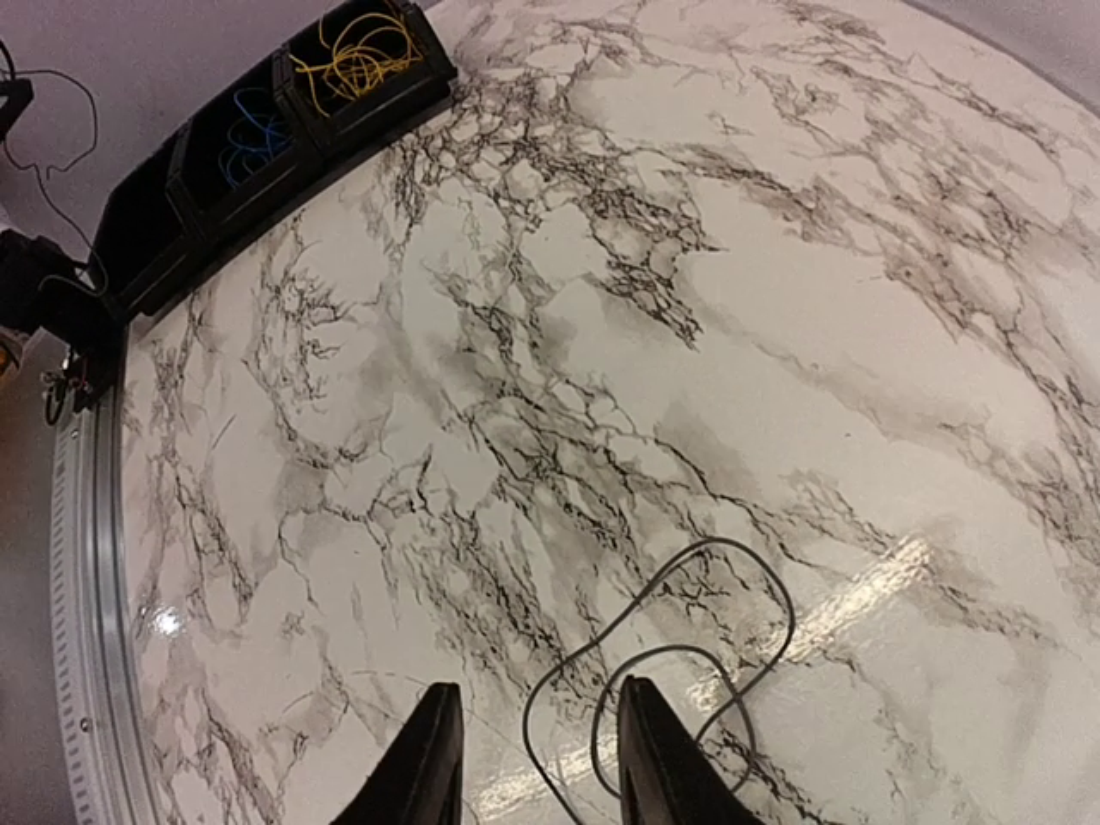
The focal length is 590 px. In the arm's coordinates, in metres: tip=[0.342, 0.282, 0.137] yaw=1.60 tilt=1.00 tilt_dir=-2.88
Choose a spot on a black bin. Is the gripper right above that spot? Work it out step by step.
Black bin: at (346, 128)
Going straight down, the gripper lands at: (653, 702)
Offset right in the image ≈ -0.181 m
Offset up in the image ≈ 0.382 m
Image right, in the arm's axes = (cos(yaw), sin(yaw)) = (cos(1.60), sin(1.60)) = (-0.029, 1.000)
Image up, in the arm's axes = (-sin(yaw), cos(yaw)) = (-1.000, -0.029)
Move = offset right × image right + offset up × image up = -0.181 × (-0.029, 1.000) + 0.382 × (-1.000, -0.029) = (-0.377, -0.192) m
New position = tip + move = (0.342, 0.282) + (-0.377, -0.192) = (-0.035, 0.090) m
Distance to move = √((-0.377)² + (-0.192)²) = 0.423 m
Lined up (within 0.02 m)? 0.423 ≥ 0.02, so no
